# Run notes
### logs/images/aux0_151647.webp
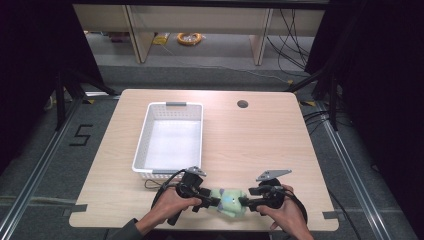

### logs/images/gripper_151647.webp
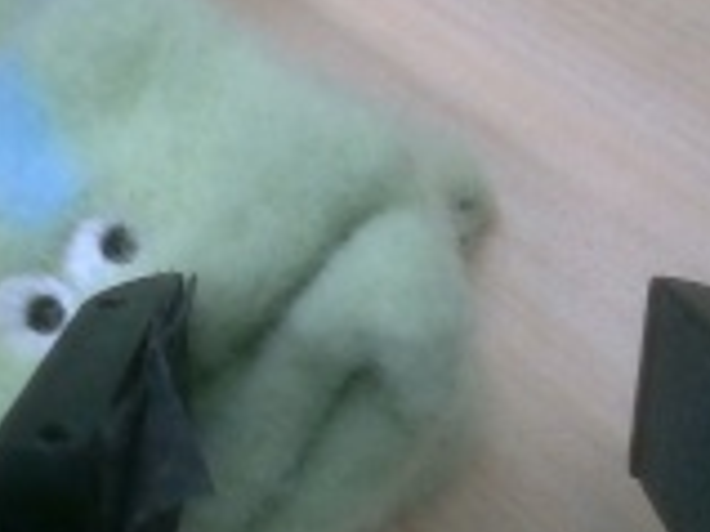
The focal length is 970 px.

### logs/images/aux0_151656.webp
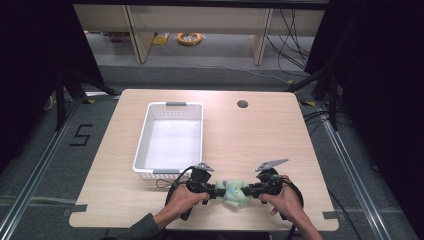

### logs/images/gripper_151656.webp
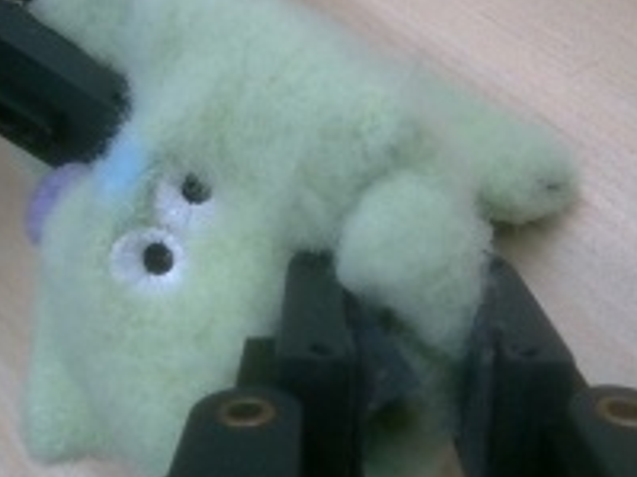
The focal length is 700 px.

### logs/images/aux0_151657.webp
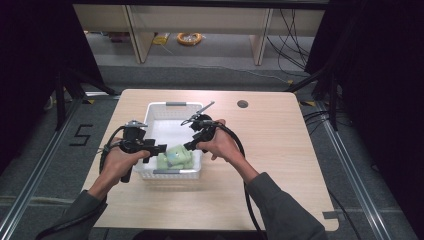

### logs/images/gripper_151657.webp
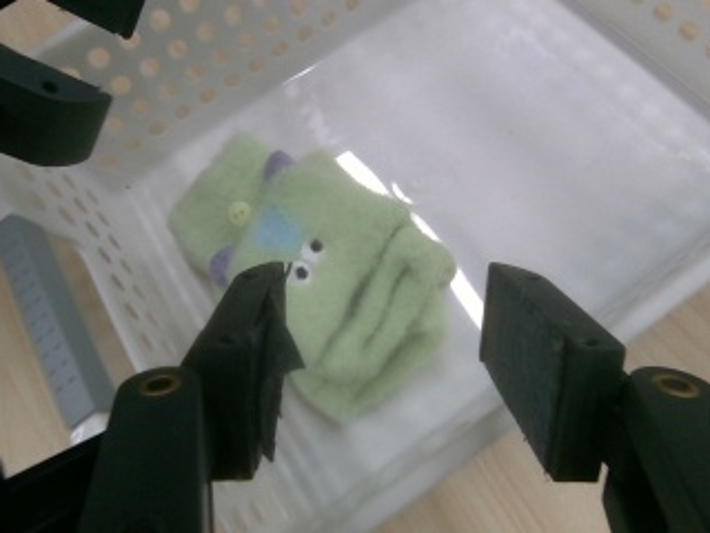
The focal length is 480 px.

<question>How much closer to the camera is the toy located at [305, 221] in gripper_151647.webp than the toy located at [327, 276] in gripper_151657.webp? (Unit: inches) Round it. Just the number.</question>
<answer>3</answer>
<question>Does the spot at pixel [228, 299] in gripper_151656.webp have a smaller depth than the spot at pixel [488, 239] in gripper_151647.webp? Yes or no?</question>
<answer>yes</answer>
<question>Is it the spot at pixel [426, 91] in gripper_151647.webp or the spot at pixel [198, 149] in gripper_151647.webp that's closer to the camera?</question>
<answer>spot at pixel [198, 149] in gripper_151647.webp</answer>
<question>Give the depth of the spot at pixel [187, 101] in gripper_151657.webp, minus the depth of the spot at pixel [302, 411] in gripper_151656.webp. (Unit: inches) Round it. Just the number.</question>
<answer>7</answer>
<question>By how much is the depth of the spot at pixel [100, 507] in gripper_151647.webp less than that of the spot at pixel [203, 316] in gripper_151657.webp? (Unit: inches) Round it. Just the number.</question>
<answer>6</answer>
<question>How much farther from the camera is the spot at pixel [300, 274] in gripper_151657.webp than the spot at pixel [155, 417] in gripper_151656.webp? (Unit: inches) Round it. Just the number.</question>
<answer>4</answer>
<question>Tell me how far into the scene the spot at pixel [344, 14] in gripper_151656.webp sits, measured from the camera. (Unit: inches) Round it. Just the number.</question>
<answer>6</answer>
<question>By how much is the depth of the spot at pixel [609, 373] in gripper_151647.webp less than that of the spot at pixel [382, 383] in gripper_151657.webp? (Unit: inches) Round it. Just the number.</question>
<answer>2</answer>
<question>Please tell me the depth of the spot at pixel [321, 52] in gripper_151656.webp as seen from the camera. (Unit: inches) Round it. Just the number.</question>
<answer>4</answer>
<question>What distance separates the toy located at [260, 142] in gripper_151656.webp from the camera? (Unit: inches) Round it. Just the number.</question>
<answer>4</answer>
